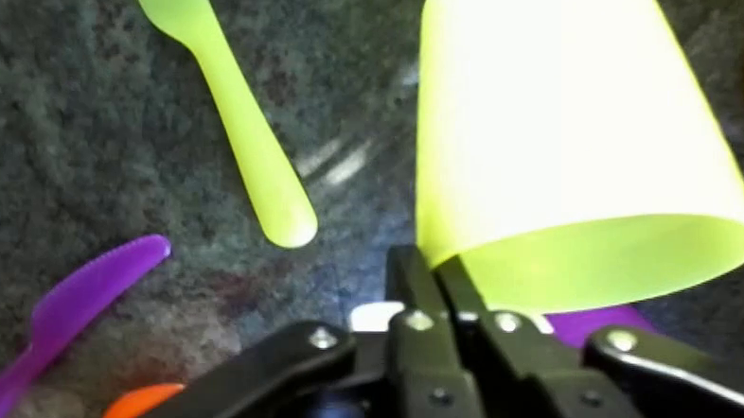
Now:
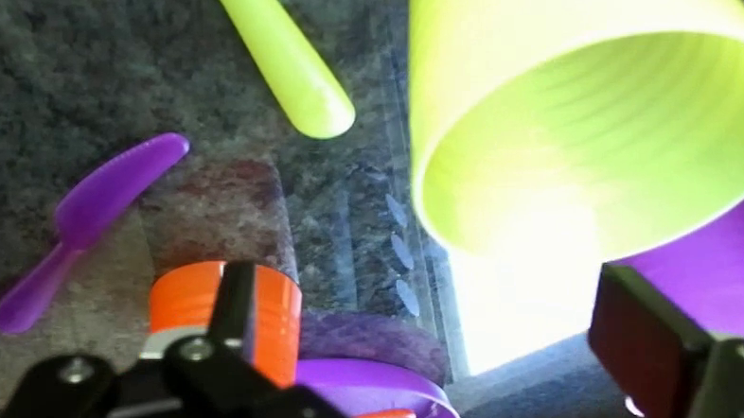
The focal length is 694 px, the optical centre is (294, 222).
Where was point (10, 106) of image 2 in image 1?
[22, 196]
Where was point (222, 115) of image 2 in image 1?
[204, 221]
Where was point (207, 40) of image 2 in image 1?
[202, 148]
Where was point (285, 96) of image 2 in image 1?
[260, 204]
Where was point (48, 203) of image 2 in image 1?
[28, 303]
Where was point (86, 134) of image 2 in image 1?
[81, 230]
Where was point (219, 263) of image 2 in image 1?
[176, 387]
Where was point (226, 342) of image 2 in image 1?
on the gripper
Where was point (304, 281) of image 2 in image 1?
out of view
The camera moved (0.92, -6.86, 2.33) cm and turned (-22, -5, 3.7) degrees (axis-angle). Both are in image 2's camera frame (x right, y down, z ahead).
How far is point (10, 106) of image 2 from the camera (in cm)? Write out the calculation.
Match in image 1: (22, 196)
Lens distortion: small
Corrected for the turn = (22, 196) rotated by (22, 5, -3.7) degrees = (60, -66)
Disparity in y = -66 - 106 = -172 px
Pixels from centre = -66 - 222 = -288 px
Depth = (focal length · move down - pixels from centre · move ahead) / disparity = (694 · (-6.86) - (-288) · 2.33) / (-172) = (-4760.84 - (-671.04)) / (-172) = -4089.8 / (-172) = 23.8 cm
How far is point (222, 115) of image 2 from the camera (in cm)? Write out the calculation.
Match in image 1: (204, 221)
Lens distortion: small
Corrected for the turn = (204, 221) rotated by (22, 5, -3.7) degrees = (252, -54)
Disparity in y = -54 - 115 = -169 px
Pixels from centre = -54 - 222 = -276 px
Depth = (focal length · move down - pixels from centre · move ahead) / disparity = (694 · (-6.86) - (-276) · 2.33) / (-169) = (-4760.84 - (-643.08)) / (-169) = -4117.76 / (-169) = 24.4 cm
